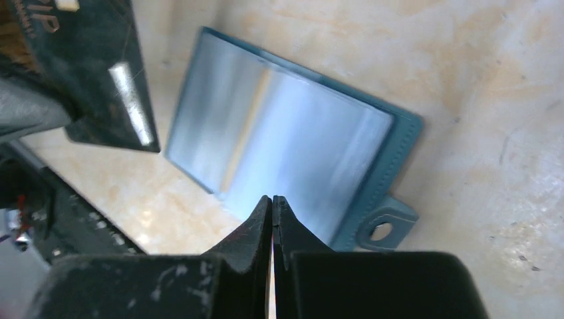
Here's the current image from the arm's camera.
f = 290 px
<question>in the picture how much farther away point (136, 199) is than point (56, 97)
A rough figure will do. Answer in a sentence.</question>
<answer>It's 121 mm deeper.</answer>
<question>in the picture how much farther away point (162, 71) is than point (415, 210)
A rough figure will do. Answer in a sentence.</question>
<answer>It's 88 mm deeper.</answer>
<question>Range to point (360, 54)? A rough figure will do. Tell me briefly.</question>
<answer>Looks like 147 mm.</answer>
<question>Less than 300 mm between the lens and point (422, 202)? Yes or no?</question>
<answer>Yes.</answer>
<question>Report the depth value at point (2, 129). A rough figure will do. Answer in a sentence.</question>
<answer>The camera is 150 mm from point (2, 129).</answer>
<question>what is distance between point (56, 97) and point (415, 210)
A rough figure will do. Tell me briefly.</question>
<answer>Straight line: 185 mm.</answer>
